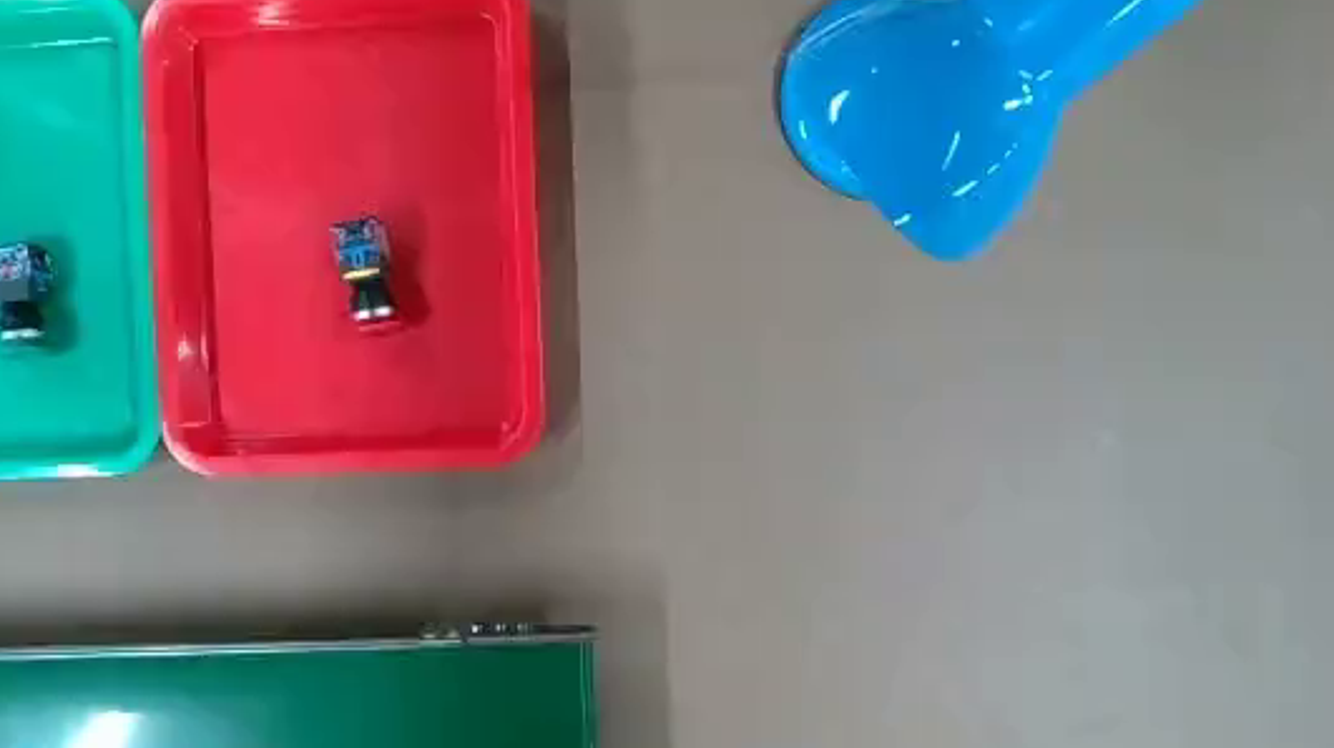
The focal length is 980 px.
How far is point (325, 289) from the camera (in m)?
0.678
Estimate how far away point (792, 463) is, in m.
0.660
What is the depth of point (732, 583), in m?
0.667
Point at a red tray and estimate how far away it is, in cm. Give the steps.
Pixel: (320, 101)
Edges: (153, 228), (532, 212)
Apparent size = sqrt((532 - 153)**2 + (228 - 212)**2) = 379 px
Physical size ~ 25.8 cm
Depth = focal length * physical size / apparent size = 980 * 25.8 / 379 = 66.7 cm
